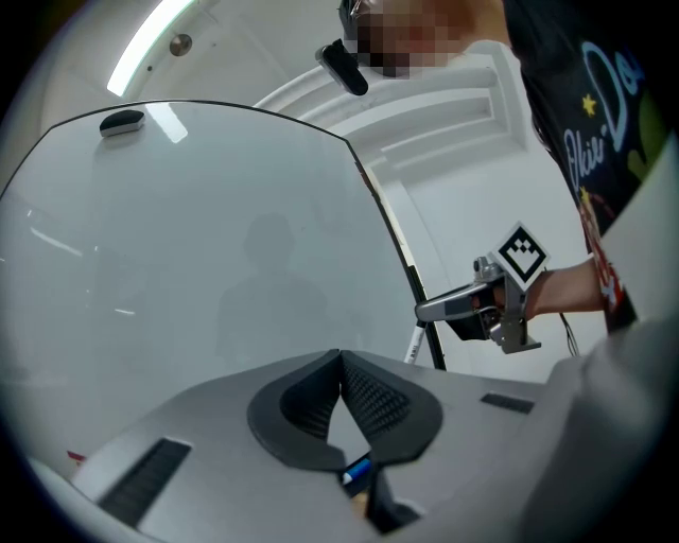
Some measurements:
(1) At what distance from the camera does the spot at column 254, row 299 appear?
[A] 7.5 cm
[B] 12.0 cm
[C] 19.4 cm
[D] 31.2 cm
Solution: C
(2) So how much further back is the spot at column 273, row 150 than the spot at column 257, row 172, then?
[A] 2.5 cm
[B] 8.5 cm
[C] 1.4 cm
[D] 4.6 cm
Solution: D
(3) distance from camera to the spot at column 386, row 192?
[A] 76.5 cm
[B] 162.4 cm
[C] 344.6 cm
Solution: A
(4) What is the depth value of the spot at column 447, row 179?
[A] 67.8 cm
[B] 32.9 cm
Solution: A
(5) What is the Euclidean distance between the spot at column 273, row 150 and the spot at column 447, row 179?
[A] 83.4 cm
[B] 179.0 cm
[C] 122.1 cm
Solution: A
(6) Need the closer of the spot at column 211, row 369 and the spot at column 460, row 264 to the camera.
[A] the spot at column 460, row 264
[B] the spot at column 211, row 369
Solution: B
